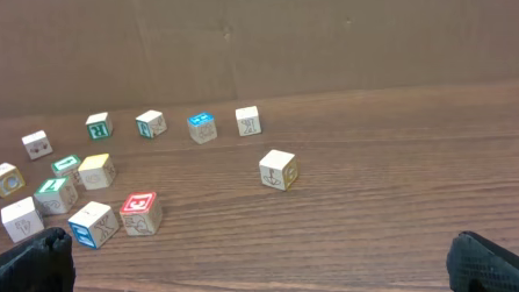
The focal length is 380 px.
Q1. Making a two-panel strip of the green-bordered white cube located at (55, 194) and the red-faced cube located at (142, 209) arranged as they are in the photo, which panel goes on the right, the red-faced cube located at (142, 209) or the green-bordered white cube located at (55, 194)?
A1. The red-faced cube

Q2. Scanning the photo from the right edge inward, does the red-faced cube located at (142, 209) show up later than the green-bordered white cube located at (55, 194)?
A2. No

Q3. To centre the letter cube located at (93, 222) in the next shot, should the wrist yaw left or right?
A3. Left

